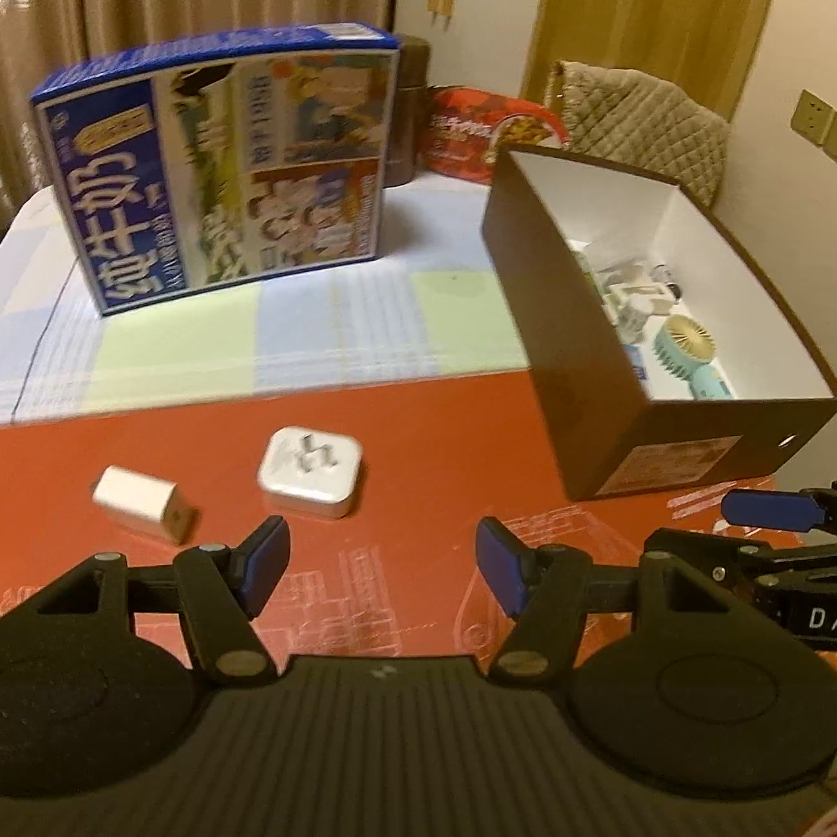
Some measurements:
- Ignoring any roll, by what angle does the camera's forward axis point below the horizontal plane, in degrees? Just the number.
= 54
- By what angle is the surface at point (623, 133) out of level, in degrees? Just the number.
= 77
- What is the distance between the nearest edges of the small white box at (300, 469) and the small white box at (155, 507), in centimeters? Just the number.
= 4.7
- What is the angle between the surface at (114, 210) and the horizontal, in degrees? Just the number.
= 89
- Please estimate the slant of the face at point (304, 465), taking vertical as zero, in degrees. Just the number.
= 87
